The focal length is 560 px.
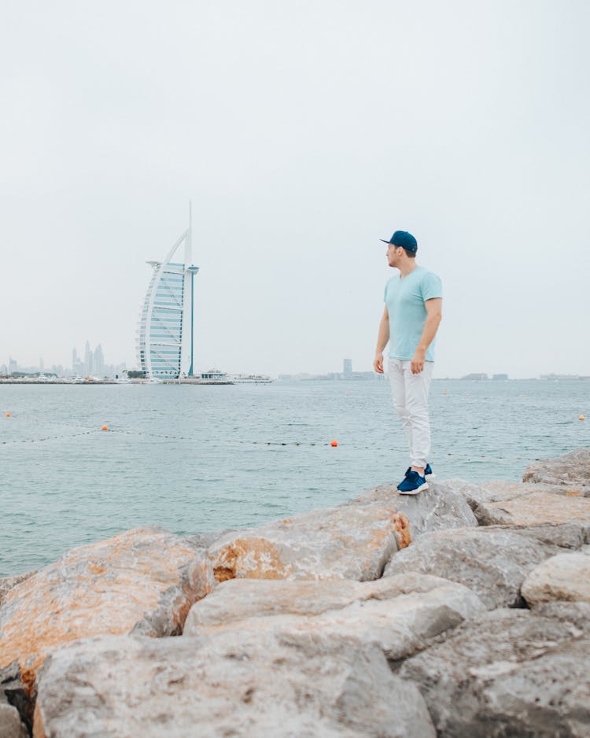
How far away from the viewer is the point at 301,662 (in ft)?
7.47

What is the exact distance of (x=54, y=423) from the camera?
113ft

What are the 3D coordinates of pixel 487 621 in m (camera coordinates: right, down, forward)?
(0.93, 1.22, 2.68)

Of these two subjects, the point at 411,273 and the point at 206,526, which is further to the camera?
the point at 206,526

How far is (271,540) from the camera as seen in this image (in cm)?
402

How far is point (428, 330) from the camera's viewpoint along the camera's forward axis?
468 cm

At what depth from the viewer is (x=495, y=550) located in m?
3.64

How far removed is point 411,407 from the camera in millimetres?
4918

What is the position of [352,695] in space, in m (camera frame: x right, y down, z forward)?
(0.21, 1.21, 2.06)

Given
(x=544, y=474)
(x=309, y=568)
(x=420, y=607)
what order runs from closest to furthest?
1. (x=420, y=607)
2. (x=309, y=568)
3. (x=544, y=474)

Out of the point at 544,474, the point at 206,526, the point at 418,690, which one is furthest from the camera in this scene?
the point at 206,526

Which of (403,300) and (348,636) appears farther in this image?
(403,300)

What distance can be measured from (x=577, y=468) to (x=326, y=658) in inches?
310

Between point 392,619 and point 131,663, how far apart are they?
1.18 meters

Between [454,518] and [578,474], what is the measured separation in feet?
15.3

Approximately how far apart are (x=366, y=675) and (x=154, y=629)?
168 centimetres

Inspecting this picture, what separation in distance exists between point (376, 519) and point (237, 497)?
9.12 metres

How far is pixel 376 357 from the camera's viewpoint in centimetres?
552

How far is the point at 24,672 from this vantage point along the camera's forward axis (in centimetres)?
302

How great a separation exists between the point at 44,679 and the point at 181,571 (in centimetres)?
186

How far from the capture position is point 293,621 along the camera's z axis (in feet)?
8.63

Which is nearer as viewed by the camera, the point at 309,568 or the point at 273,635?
the point at 273,635

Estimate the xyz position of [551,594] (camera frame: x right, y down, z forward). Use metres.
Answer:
(1.37, 1.21, 2.98)
